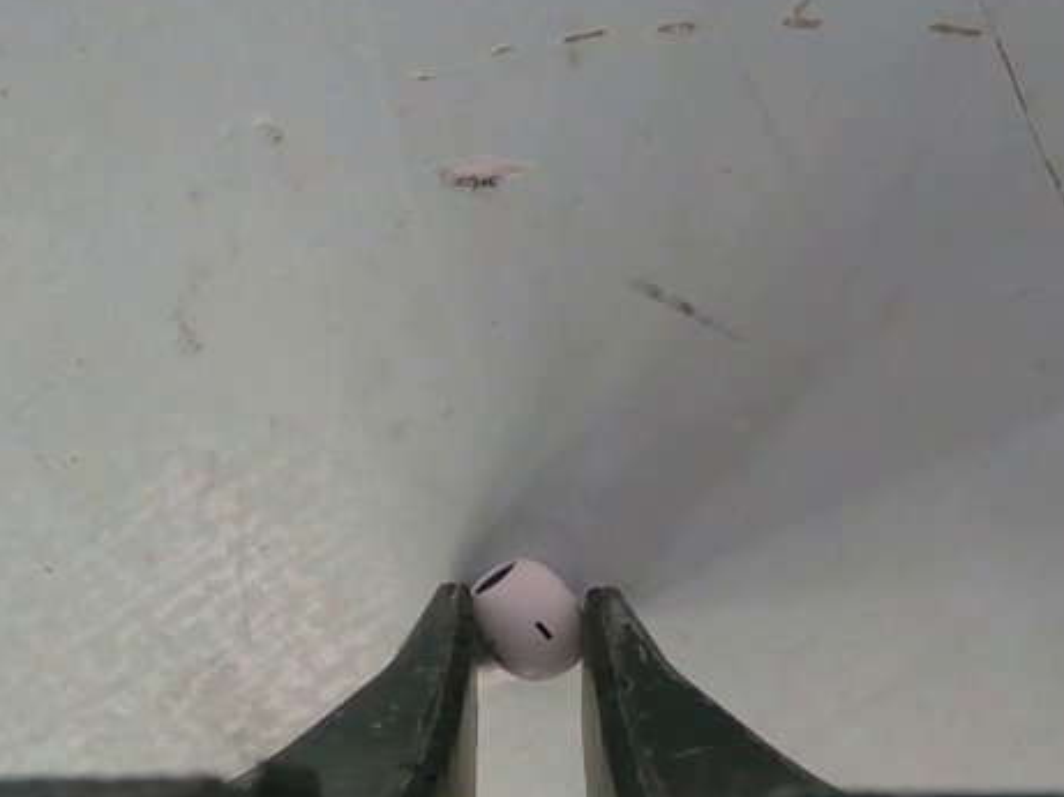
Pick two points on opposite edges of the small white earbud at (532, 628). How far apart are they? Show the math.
Actual span ≈ 1.8 cm
Endpoints: (514, 563), (547, 678)
Span in the image = √((547 − 514)² + (678 − 563)²) = 120 px
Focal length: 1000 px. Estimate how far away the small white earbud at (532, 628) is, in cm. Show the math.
Depth = focal length × actual span ÷ span in the image = 1000 × 1.8 ÷ 120 = 15.0 cm
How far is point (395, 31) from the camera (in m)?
0.118
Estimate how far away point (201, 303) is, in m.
0.131
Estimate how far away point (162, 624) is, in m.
0.151
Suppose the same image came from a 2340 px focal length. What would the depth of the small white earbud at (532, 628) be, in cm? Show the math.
Depth = focal length × actual span ÷ span in the image = 2340 × 1.8 ÷ 120 = 35.1 cm
